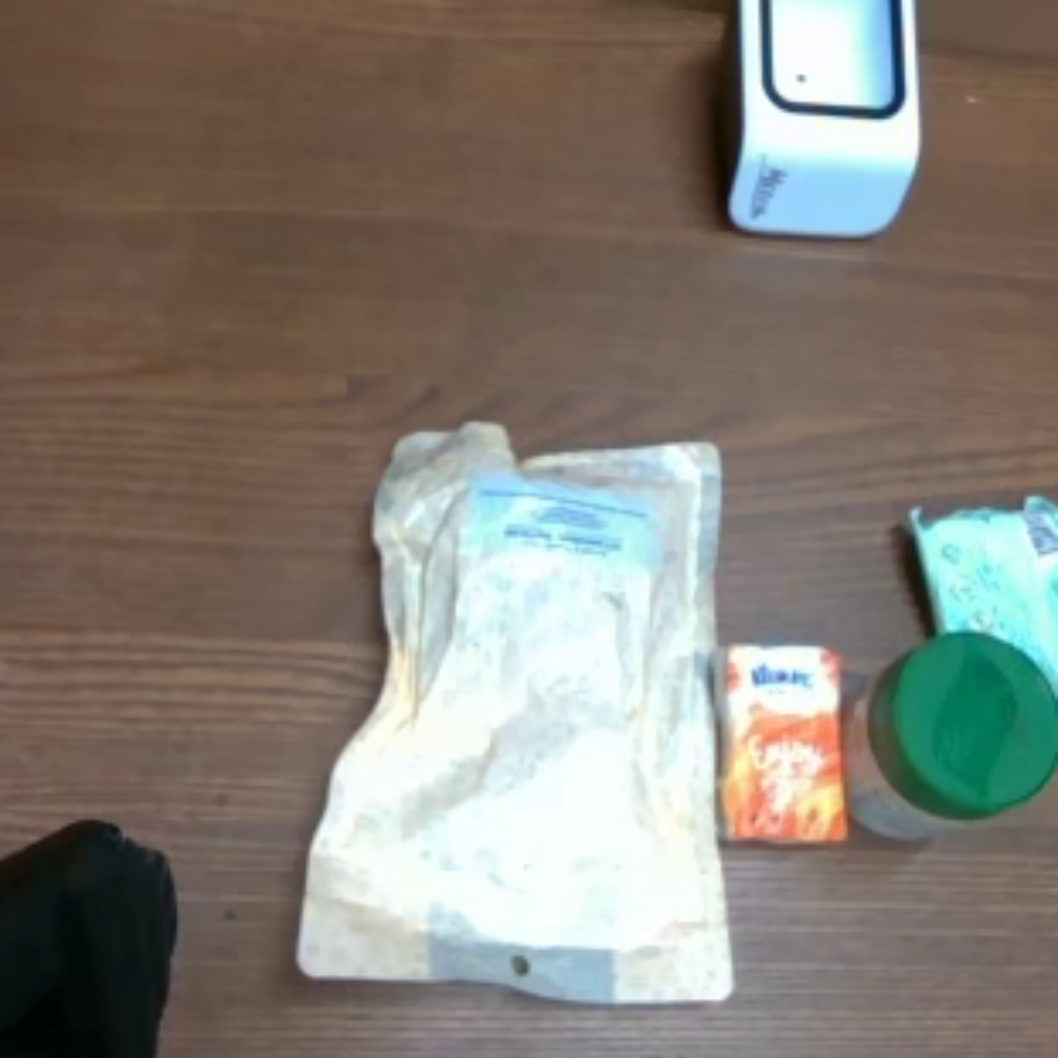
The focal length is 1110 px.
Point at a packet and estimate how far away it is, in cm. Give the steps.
Pixel: (784, 790)
Edges: (780, 646), (784, 840)
Size in pixels = √((784 − 780)² + (840 − 646)²) = 194 px
Real size ≈ 7.5 cm
Distance from the camera = focal length × real size / size in pixels = 1110 × 7.5 / 194 = 42.9 cm
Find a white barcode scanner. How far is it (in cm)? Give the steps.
Pixel: (821, 120)
Edges: (729, 86), (916, 86)
Size in pixels = 916 − 729 = 187 px
Real size ≈ 9.2 cm
Distance from the camera = focal length × real size / size in pixels = 1110 × 9.2 / 187 = 54.6 cm
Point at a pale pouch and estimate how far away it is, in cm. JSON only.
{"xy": [518, 841], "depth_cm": 40.3}
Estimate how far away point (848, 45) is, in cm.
53.0
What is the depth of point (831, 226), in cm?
56.5
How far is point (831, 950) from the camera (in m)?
0.438
